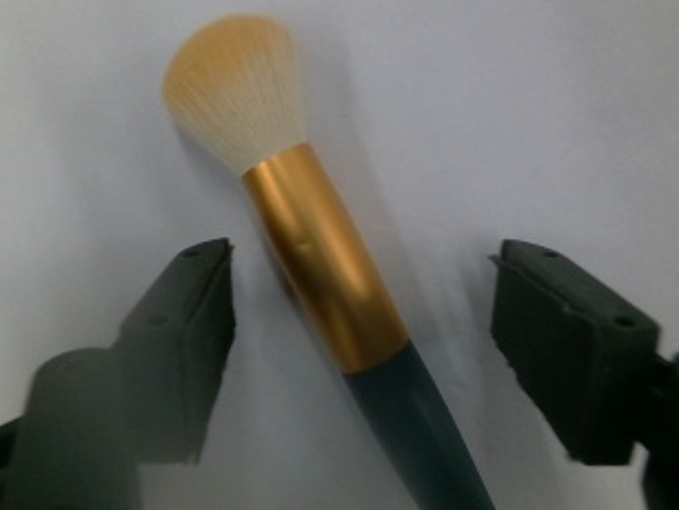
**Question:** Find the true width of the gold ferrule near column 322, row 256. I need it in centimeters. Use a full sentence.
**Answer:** The true width of the gold ferrule near column 322, row 256 is 1.7 centimeters.

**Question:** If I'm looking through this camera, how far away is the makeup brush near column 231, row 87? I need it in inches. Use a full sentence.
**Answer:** The range from the camera to the makeup brush near column 231, row 87 is 3.5 inches.

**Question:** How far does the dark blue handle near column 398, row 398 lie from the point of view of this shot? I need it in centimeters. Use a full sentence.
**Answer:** The dark blue handle near column 398, row 398 appears at a camera distance of 10.1 centimeters.

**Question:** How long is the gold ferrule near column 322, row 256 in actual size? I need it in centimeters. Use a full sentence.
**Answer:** The real-world length of the gold ferrule near column 322, row 256 comes to approximately 4.7 centimeters.

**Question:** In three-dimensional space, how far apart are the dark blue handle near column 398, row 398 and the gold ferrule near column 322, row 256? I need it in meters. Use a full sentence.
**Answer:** The direct distance between the dark blue handle near column 398, row 398 and the gold ferrule near column 322, row 256 works out to 0.034 meters.

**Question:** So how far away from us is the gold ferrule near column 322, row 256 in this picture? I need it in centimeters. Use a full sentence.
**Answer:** The gold ferrule near column 322, row 256 appears at a camera distance of 9.8 centimeters.

